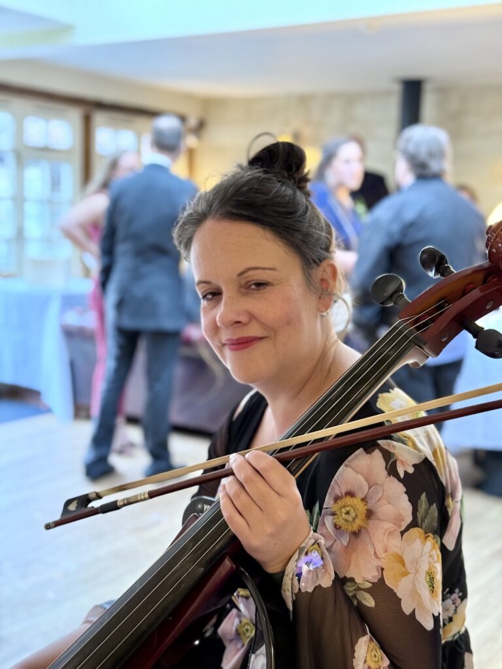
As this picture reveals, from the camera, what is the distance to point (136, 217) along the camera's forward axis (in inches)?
134

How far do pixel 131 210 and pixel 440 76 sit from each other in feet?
18.9

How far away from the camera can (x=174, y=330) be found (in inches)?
139

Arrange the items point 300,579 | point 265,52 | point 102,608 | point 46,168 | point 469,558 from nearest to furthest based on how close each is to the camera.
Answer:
point 300,579
point 102,608
point 469,558
point 265,52
point 46,168

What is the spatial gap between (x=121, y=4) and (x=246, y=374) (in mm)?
4749

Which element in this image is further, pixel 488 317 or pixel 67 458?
pixel 67 458

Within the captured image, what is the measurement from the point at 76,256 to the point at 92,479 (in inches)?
222

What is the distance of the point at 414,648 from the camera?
843 millimetres

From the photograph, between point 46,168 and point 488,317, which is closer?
point 488,317

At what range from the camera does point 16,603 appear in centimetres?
246

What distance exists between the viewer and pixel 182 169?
10.3m

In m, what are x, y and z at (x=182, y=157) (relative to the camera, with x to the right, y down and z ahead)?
(-0.92, -2.39, 10.39)

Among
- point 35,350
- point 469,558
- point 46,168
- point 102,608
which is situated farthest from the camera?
point 46,168

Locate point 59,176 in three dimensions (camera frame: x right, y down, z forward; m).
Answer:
(-2.13, -1.77, 8.57)

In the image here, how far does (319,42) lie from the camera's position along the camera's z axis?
20.8 ft

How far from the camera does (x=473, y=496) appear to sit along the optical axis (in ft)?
11.4

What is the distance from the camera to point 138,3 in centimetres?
510

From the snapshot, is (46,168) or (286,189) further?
(46,168)

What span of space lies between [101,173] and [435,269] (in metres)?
3.27

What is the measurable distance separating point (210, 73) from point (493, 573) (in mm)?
6885

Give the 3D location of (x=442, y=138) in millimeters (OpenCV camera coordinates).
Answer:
(797, -819, 3203)

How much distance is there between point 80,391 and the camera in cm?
469

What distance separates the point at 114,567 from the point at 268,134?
1842 mm
